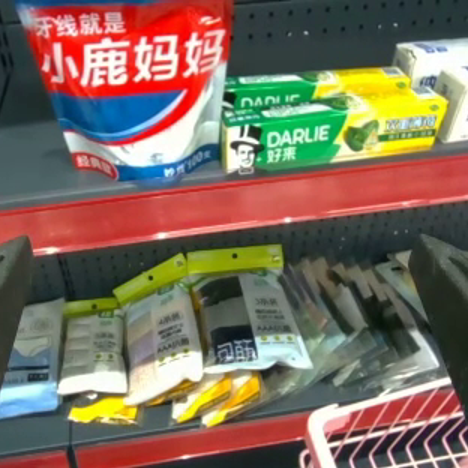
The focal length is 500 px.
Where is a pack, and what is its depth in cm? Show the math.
Location: (131, 54)
Opposite edges: (48, 90), (222, 90)
Apparent size = 222 - 48 = 174 px
Actual size ≈ 13.1 cm
Distance = focal length * actual size / apparent size = 500 * 13.1 / 174 = 37.6 cm
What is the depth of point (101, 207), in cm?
39.9
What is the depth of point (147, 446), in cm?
70.8
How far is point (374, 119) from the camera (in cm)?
40.6
